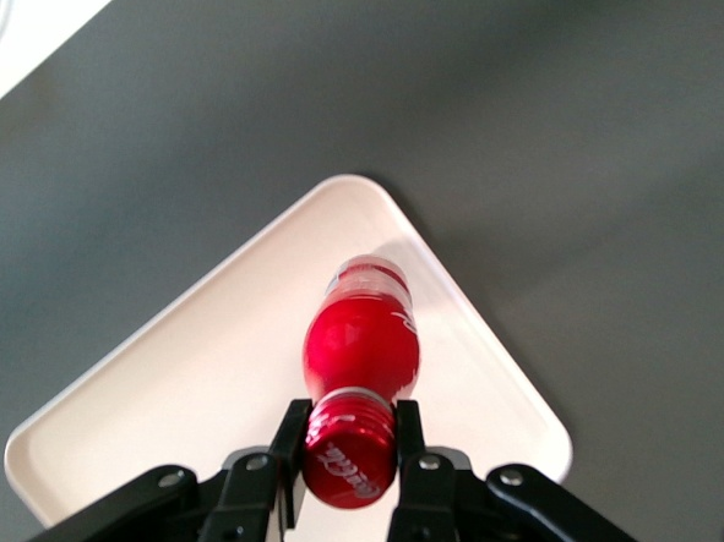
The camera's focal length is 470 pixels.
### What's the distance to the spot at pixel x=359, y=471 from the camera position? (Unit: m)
Its depth is about 0.124 meters.

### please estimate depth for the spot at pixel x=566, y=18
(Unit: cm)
About 29.0 centimeters from the camera.

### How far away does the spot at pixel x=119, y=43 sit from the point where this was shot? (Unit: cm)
Roughly 32.8 centimeters.

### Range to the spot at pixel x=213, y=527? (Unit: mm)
The spot at pixel x=213, y=527 sits about 82 millimeters away.

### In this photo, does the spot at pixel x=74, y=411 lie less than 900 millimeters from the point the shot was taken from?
yes

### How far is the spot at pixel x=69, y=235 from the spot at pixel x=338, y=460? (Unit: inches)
Straight line: 12.4 inches.

